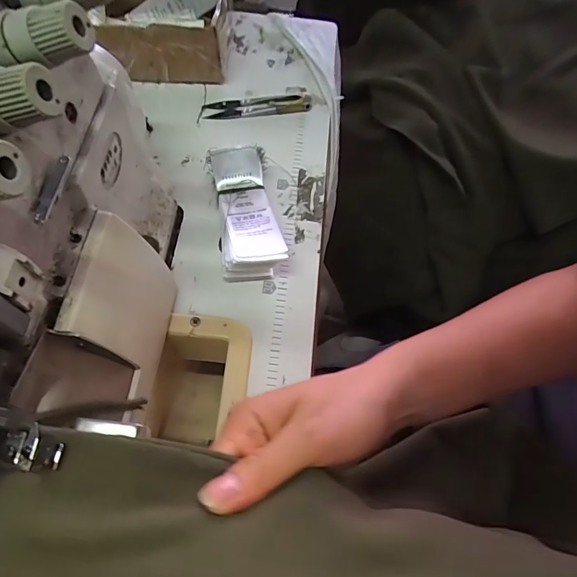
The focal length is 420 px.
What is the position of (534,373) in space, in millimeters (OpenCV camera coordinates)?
(179, 62, 309)

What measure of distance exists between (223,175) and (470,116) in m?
0.497

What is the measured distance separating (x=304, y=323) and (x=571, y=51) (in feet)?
2.439

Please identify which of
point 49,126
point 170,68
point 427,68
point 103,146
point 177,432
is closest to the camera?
point 49,126

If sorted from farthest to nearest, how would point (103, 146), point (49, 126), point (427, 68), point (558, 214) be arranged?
point (427, 68) > point (558, 214) > point (103, 146) > point (49, 126)

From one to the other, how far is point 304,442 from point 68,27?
0.192m

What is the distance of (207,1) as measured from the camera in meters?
0.416

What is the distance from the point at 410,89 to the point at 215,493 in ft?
2.174

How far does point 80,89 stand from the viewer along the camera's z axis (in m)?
0.221

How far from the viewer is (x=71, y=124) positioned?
0.215m

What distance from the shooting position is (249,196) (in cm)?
33.5

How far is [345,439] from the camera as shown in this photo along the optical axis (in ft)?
0.678

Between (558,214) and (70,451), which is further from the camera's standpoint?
(558,214)

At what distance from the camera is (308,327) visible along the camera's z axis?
0.314 m

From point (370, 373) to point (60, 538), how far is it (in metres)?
0.159

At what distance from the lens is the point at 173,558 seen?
16.3 cm

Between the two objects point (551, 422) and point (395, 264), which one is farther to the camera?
point (395, 264)

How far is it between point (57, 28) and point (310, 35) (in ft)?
1.164

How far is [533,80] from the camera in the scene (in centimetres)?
71.1

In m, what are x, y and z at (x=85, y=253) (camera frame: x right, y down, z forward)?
(-0.106, -0.018, 0.221)

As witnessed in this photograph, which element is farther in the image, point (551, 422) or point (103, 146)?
point (551, 422)

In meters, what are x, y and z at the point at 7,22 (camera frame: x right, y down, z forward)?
(-0.102, -0.097, 0.154)

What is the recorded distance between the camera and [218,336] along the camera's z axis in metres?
0.308
